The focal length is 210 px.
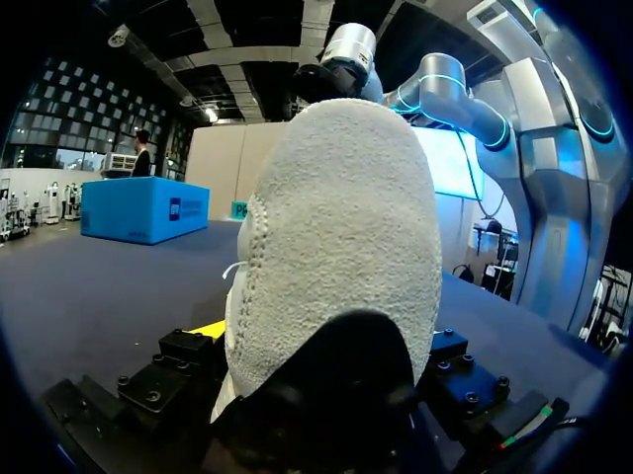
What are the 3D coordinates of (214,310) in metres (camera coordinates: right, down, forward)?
(-0.091, 0.062, 0.167)

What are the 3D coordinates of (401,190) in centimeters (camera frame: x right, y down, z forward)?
(2.4, -1.4, 5.4)

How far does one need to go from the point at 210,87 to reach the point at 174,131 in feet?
5.646

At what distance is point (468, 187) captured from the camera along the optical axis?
4.711 feet

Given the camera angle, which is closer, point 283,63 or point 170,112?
point 283,63

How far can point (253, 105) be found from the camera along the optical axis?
4571 mm

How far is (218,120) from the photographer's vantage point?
497.4 cm

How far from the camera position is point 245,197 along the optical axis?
2.321 m

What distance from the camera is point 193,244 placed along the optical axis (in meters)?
0.401

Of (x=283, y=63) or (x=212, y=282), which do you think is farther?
(x=283, y=63)

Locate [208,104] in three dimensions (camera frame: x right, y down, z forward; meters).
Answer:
(-3.072, -3.984, 4.491)

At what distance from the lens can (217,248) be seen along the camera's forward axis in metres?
0.404

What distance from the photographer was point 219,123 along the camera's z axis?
5005 mm

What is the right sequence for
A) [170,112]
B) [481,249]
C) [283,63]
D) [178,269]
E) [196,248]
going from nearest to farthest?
1. [178,269]
2. [196,248]
3. [481,249]
4. [283,63]
5. [170,112]

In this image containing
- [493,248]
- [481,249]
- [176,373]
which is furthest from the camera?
[481,249]

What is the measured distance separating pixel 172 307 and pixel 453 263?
9.420ft

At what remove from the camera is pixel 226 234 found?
0.580 m

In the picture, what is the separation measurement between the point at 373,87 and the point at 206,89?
6015 mm

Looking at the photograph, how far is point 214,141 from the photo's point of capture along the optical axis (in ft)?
7.290

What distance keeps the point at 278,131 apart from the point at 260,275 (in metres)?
2.549

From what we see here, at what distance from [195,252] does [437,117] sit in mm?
612

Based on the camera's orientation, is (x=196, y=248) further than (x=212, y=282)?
Yes

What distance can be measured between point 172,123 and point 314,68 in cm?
673.4
